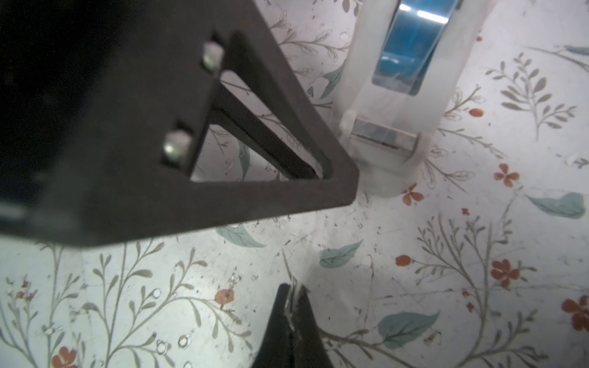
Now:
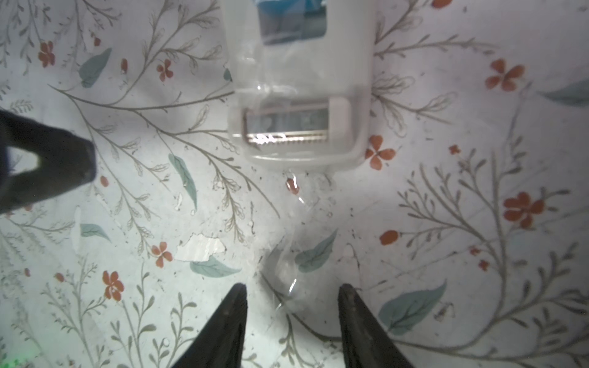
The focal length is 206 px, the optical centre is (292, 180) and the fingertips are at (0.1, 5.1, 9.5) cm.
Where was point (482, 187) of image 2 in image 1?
[479, 245]
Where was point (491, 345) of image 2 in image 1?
out of view
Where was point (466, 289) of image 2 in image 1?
[453, 323]
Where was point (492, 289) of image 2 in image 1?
[473, 329]
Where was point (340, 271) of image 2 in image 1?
[355, 276]
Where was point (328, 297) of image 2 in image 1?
[338, 296]
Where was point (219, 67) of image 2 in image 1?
[305, 83]
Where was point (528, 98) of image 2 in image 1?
[519, 196]
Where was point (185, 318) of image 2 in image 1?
[189, 274]
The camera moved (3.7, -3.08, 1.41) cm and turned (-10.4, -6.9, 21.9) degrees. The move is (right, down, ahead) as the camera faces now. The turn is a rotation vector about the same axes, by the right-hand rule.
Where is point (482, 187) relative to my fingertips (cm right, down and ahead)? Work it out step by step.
Same point in image 1: (479, 245)
Lens distortion: small
With the camera's turn undone = (479, 245) rotated by (10.4, 6.9, -21.9) degrees = (533, 125)
Disparity in y = 125 - 187 = -62 px
Pixels from centre = 125 - 180 = -55 px
Depth = (focal length · move down - pixels from centre · move ahead) / disparity = (206 · (-3.08) - (-55) · 1.41) / (-62) = (-634.48 - (-77.55)) / (-62) = -556.93 / (-62) = 9.0 cm
Right of the camera = (x - centre x) · depth / focal length = (482 - 292) · 9.0 / 206 = 8.3 cm
Down from the camera = (y - centre y) · depth / focal length = (187 - 180) · 9.0 / 206 = 0.3 cm
Offset = (right, down, depth) - fingertips = (8.3, 0.3, 9.0) - (0.1, 5.1, 9.5) = (8.2, -4.8, -0.5) cm
Would closing now pinch that exact spot? no
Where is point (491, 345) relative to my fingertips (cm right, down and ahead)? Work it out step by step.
Same point in image 1: out of view, so can't triangulate
Depth by eye ≈ 8.3 cm
Right of the camera ≈ 8.1 cm
Down from the camera ≈ 6.3 cm
Offset = (right, down, depth) - fingertips = (8.1, 6.3, 8.3) - (0.1, 5.1, 9.5) = (8.0, 1.2, -1.2) cm
Would closing now pinch that exact spot? no
